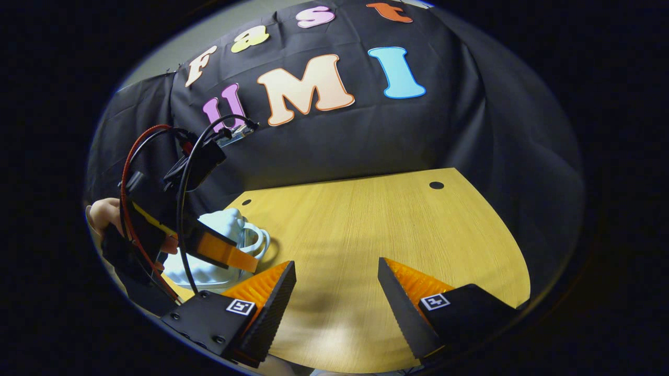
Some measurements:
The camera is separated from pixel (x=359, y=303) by 26 centimeters.
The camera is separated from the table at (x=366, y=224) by 47 centimeters.
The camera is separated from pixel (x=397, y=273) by 12 centimeters.
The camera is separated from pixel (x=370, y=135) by 63 centimeters.
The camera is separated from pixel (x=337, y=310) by 25 centimeters.
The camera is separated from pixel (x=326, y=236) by 46 centimeters.
